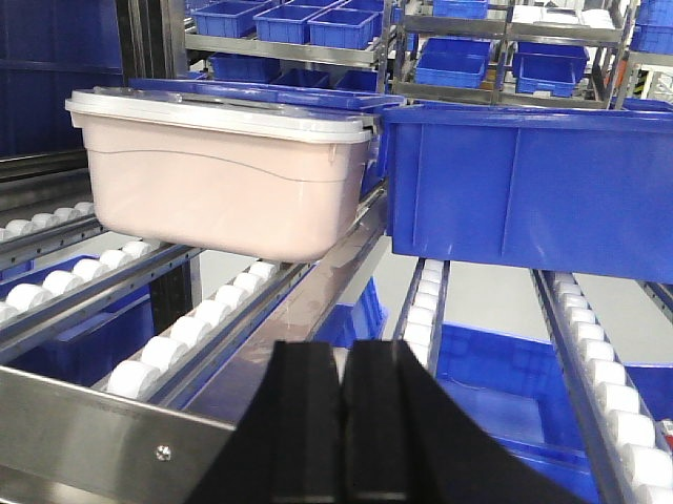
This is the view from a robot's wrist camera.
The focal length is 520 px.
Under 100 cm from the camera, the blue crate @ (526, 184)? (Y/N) Y
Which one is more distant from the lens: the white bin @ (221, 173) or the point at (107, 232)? the point at (107, 232)
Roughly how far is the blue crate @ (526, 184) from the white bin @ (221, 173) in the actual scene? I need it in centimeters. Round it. about 32 cm
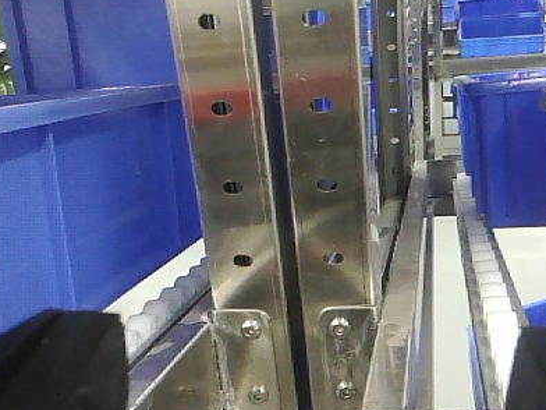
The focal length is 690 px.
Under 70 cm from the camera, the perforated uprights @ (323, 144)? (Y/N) Y
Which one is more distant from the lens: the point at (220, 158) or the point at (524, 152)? the point at (524, 152)
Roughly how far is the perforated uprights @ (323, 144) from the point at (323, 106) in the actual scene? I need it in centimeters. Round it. about 2 cm
